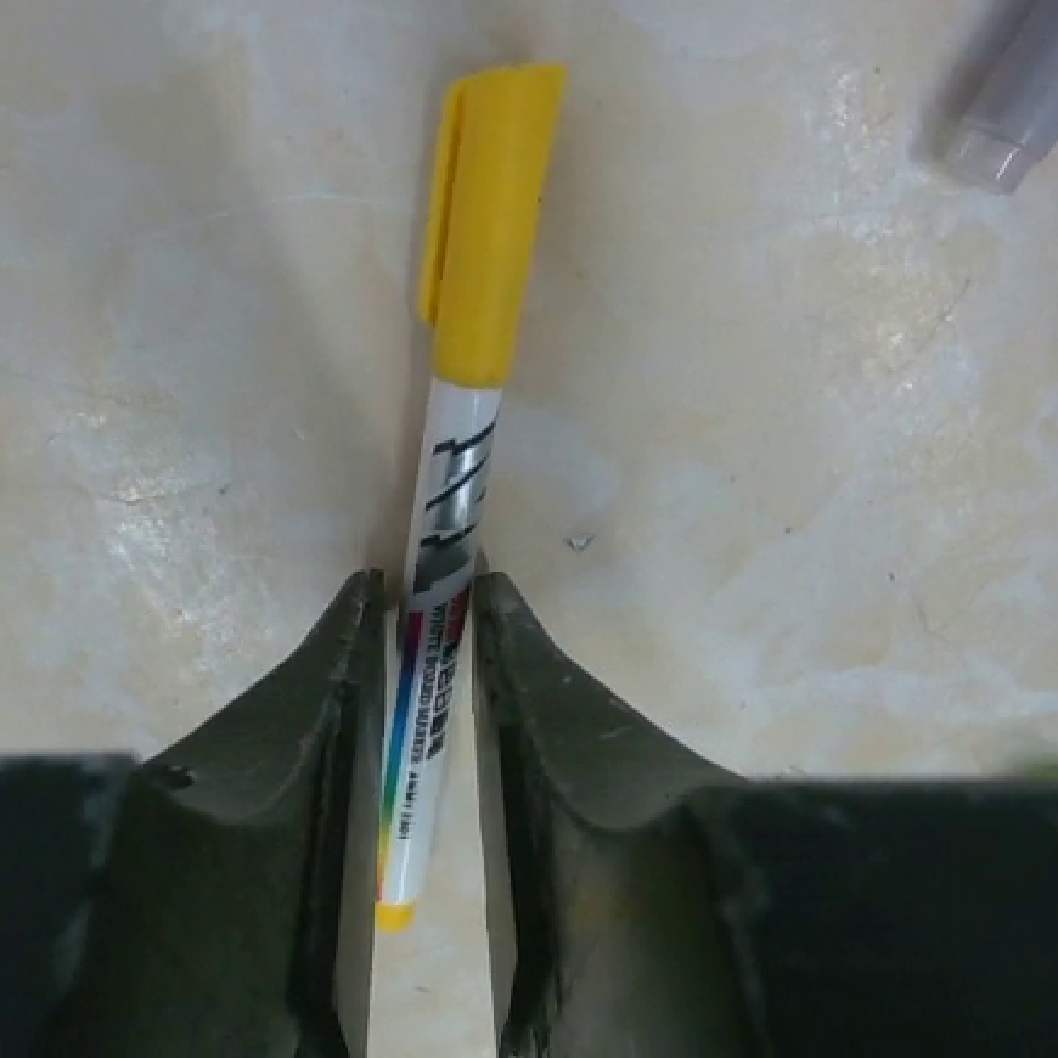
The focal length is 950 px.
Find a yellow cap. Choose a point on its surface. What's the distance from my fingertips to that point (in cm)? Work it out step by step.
Where the fingertips would meet: pixel (434, 598), depth ≈ 14.9 cm
Yellow cap: pixel (499, 110), depth ≈ 11.6 cm
Ahead = object depth − fingertip depth = 11.6 − 14.9 = -3.3 cm
Right of the fingertips ≈ 0.8 cm
Down from the fingertips ≈ -6.4 cm
Distance = √(ahead² + right² + down²) = √((-3.3)² + 0.8² + (-6.4)²) = 7.2 cm
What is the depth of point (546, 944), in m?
0.058
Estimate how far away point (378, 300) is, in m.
0.135
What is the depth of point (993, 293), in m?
0.134
